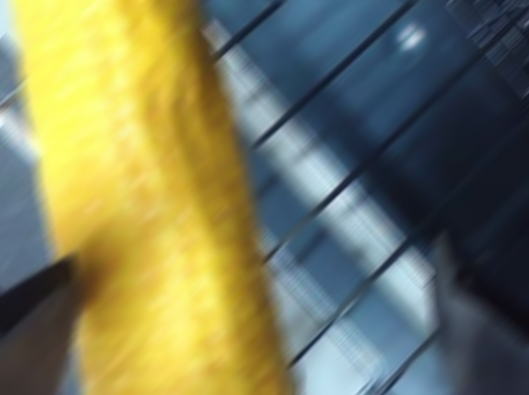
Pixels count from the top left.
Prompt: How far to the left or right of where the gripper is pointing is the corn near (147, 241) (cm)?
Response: Left: 1.9 cm.

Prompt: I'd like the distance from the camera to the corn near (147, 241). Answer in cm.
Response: 11.7 cm.

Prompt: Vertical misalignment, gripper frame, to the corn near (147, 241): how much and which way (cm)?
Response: Up: 1.5 cm.

